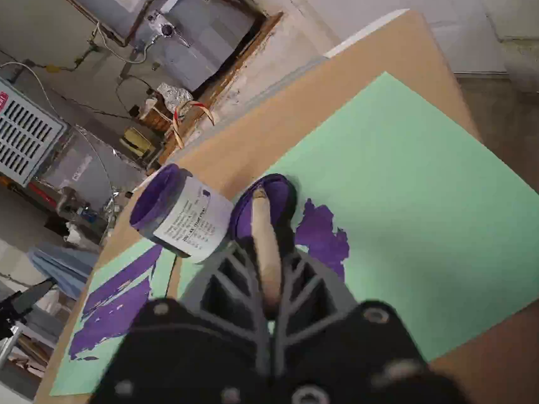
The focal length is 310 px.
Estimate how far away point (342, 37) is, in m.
1.552
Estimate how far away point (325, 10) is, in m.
1.448
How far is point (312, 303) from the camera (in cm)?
8.8
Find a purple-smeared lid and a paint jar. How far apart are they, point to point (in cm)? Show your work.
Purple-smeared lid: pixel (277, 185), depth: about 27.0 cm
Paint jar: pixel (179, 213), depth: about 25.5 cm
Difference across the image: about 8.6 cm
Depth difference = 27.0 - 25.5 = 1.5 cm
Straight-line distance = sqrt(difference across the image^2 + depth difference^2) = sqrt(8.6^2 + 1.5^2) = 8.7 cm
